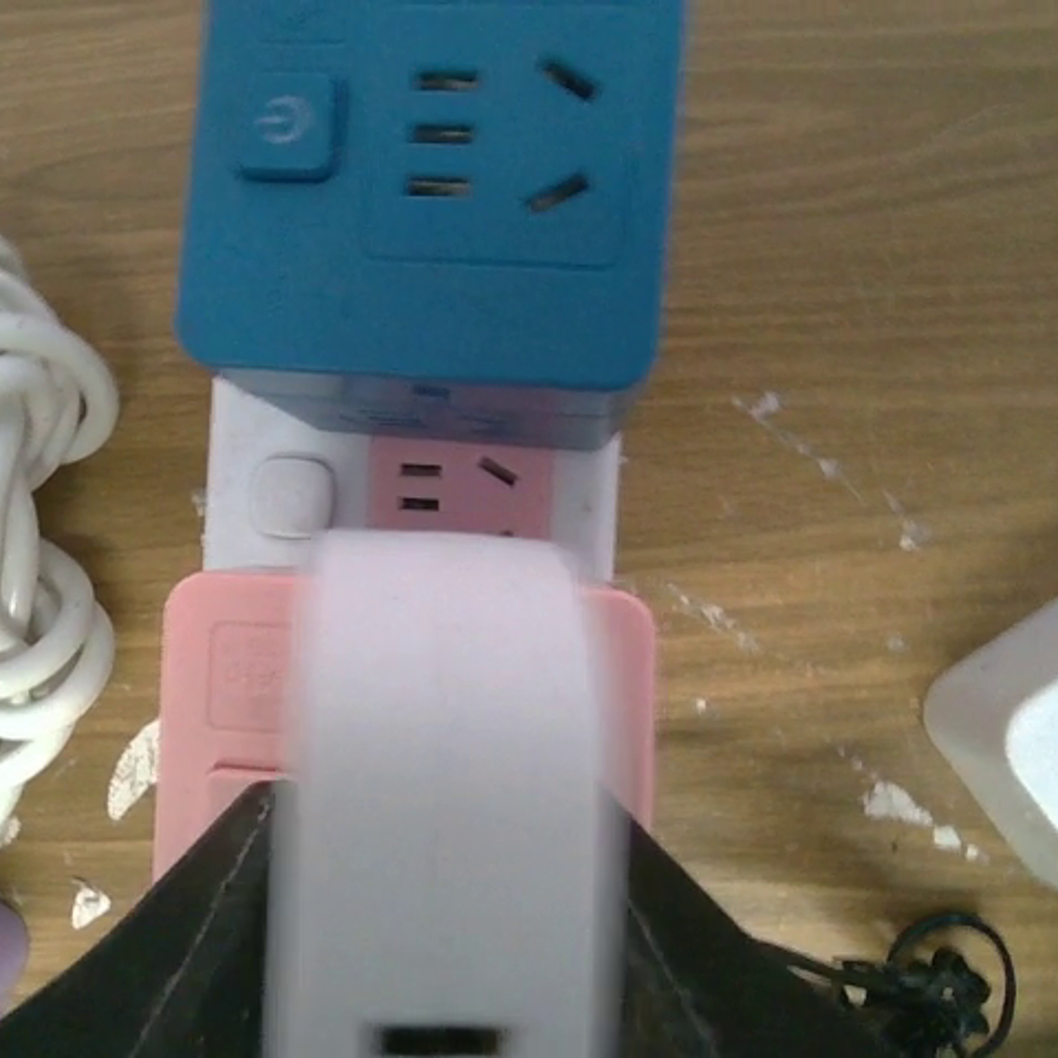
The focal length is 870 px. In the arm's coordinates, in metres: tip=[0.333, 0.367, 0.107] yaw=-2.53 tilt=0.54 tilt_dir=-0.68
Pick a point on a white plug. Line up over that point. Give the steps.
White plug: pixel (1026, 715)
Going straight down, the gripper lands at: (424, 828)
Gap right in the image ≈ 0.093 m
Gap up in the image ≈ 0.003 m
Image right, in the arm's axes = (cos(yaw), sin(yaw)) = (cos(-2.53), sin(-2.53)) = (-0.819, -0.574)
Image up, in the arm's axes = (-sin(yaw), cos(yaw)) = (0.574, -0.819)
Move = gap right × image right + gap up × image up = 0.093 × (-0.819, -0.574) + 0.003 × (0.574, -0.819) = (-0.074, -0.056) m
Target = tip + move = (0.333, 0.367) + (-0.074, -0.056) = (0.259, 0.311) m
Length of the move = √((-0.074)² + (-0.056)²) = 0.093 m
Lined up before moving (within 0.02 m)? 0.093 ≥ 0.02, so no
